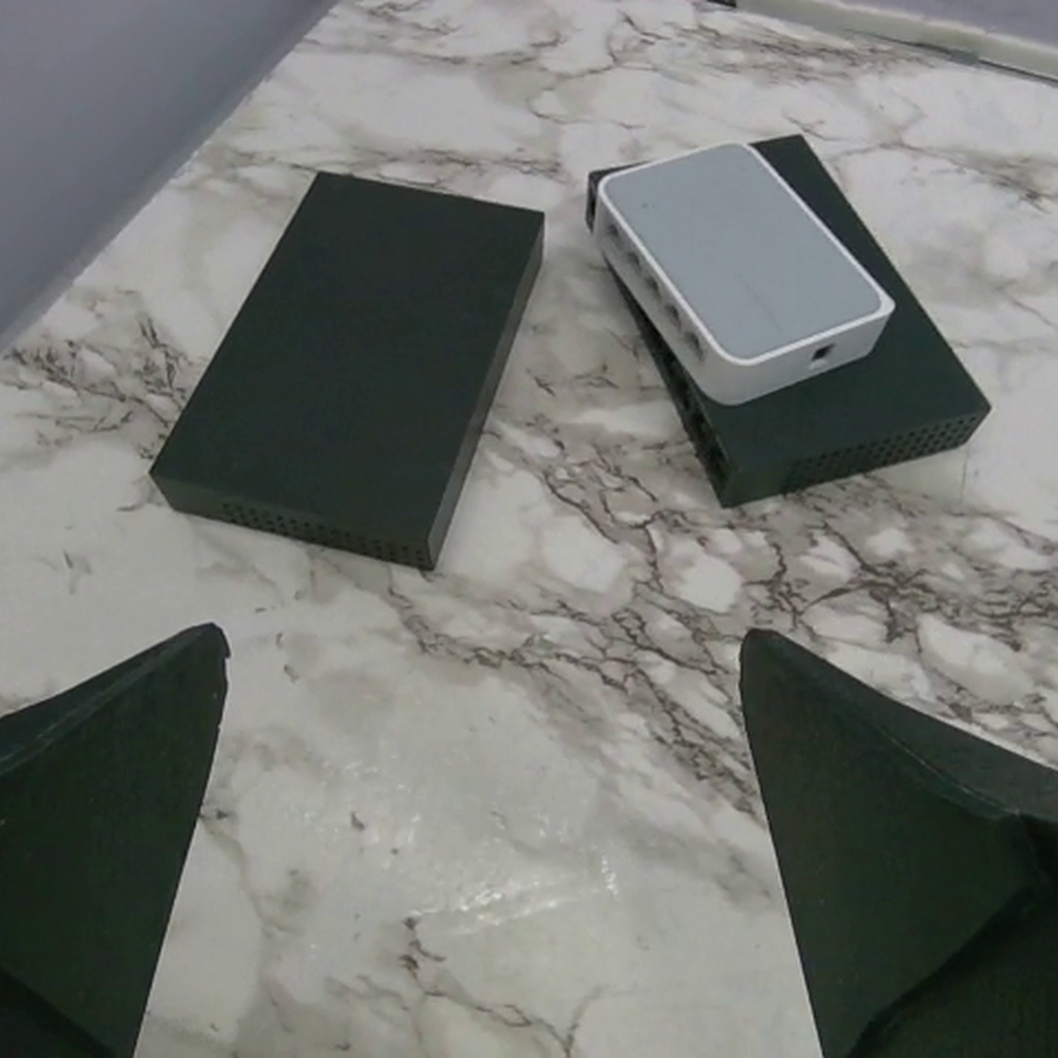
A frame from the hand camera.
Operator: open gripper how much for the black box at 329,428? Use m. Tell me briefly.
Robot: About 0.101 m across.
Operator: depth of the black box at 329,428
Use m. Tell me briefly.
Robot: Estimated at 0.298 m.
